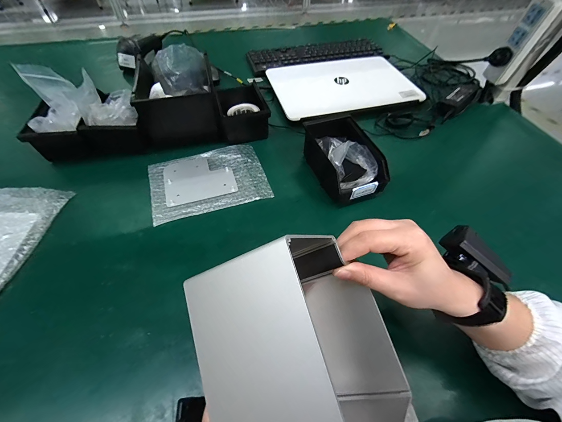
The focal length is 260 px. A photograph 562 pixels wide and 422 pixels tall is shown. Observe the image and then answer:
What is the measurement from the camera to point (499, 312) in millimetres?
242

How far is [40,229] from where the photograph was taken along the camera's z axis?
1.439 ft

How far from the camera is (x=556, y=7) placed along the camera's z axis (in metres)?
0.51

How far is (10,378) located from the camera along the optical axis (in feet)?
1.05

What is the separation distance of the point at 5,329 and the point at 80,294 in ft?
0.32

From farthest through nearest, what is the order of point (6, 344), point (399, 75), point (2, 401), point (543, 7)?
1. point (399, 75)
2. point (543, 7)
3. point (6, 344)
4. point (2, 401)

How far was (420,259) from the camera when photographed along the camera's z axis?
0.718ft

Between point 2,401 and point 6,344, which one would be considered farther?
point 6,344

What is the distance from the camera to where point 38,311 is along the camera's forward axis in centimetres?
36.7

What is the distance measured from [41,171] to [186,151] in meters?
0.32

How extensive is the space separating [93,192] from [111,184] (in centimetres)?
3.4

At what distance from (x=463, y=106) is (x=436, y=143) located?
12.8cm

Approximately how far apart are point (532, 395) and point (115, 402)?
47.5cm

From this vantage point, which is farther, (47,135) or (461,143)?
(461,143)

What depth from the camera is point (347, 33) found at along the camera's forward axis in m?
0.94

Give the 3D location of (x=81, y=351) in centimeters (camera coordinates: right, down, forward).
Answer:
(-26.3, 18.5, 34.0)

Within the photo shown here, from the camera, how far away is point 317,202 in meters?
0.48

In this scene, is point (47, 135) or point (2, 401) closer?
point (2, 401)

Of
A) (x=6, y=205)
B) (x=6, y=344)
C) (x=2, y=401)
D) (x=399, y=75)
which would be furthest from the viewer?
(x=399, y=75)

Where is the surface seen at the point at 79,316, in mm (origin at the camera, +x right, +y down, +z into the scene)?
(-283, 147, 361)

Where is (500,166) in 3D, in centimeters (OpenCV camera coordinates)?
(51.7, -10.5, 60.7)

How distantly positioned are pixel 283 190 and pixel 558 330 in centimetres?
39.6

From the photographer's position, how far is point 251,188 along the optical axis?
50.5 centimetres
